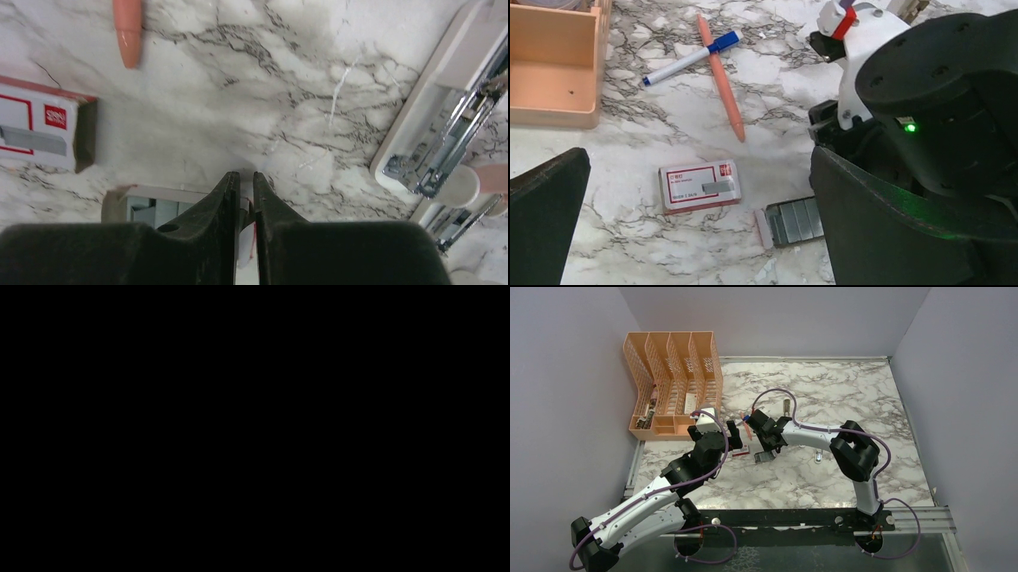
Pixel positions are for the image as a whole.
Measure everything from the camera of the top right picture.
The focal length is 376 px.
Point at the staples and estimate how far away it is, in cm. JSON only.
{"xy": [795, 220], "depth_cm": 34.2}
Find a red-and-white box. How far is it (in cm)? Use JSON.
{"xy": [699, 185], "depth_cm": 32.6}
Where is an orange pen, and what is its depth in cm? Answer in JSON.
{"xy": [720, 78], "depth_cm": 37.4}
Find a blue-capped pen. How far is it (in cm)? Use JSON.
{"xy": [688, 61], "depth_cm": 37.0}
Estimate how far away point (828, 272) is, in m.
0.339
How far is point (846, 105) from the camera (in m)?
0.250
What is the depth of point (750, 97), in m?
0.385
